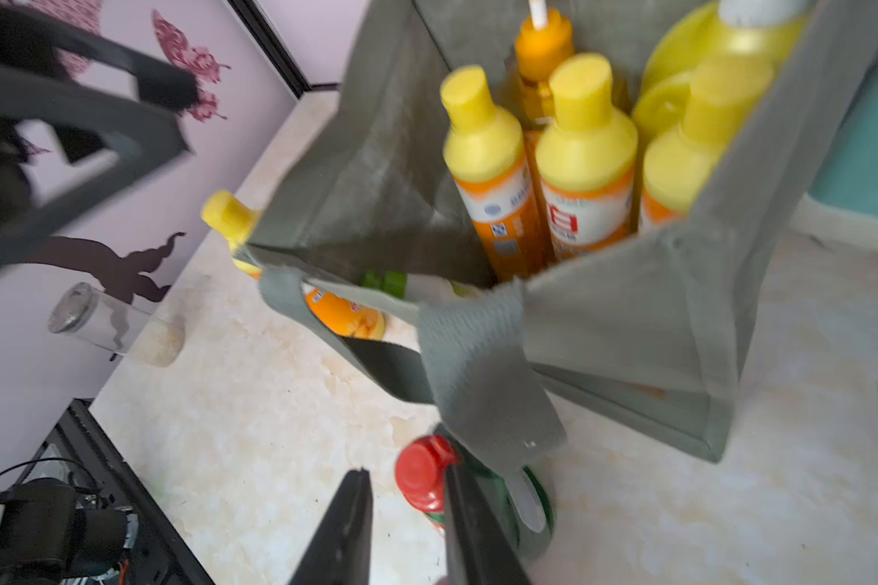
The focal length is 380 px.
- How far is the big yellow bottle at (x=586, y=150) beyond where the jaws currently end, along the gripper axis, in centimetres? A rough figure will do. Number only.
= 15
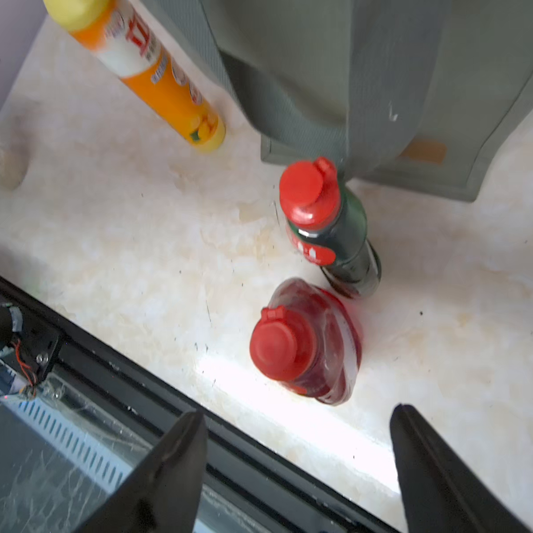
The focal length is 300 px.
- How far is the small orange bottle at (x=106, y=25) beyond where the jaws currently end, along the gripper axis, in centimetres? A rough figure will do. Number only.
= 22
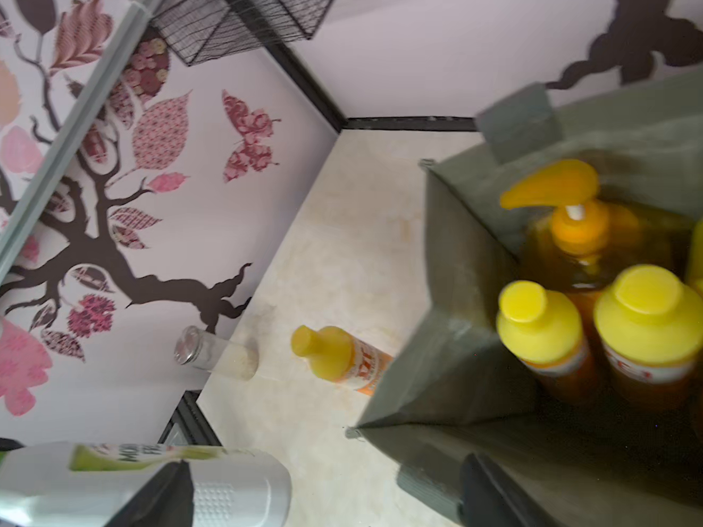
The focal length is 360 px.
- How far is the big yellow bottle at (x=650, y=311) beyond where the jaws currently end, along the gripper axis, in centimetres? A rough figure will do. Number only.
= 11
